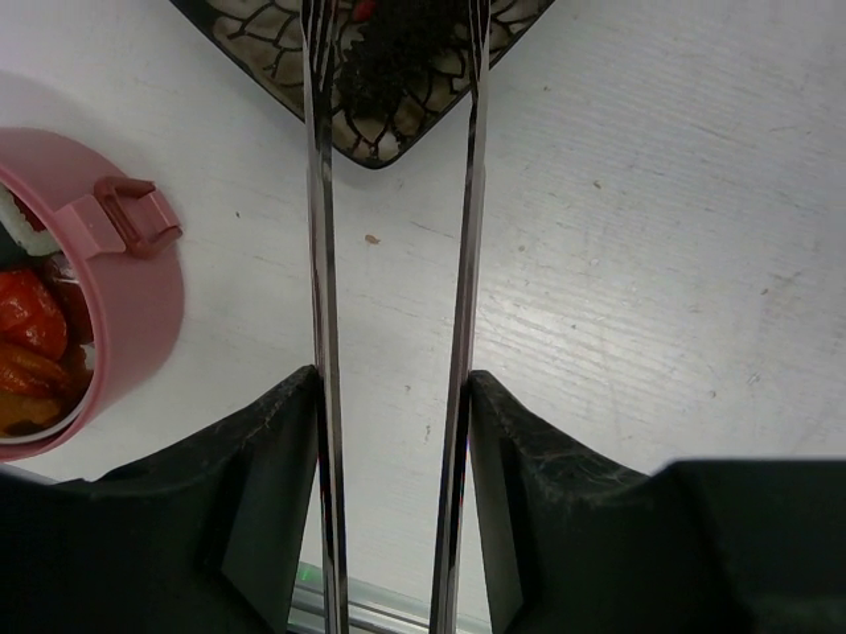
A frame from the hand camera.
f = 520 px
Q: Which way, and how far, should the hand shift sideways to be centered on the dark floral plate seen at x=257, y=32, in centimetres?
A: 5.9 left
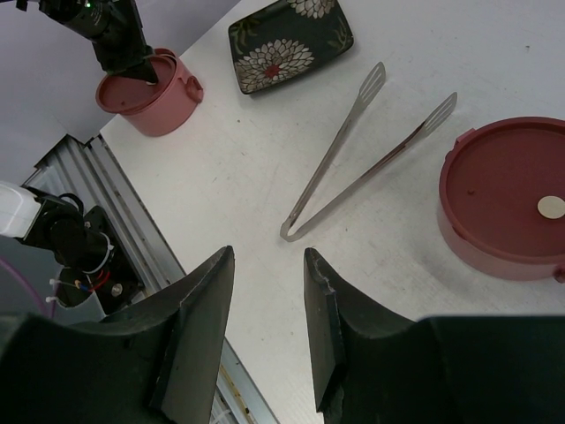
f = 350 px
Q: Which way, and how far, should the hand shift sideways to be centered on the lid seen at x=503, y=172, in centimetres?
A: 21.6 right
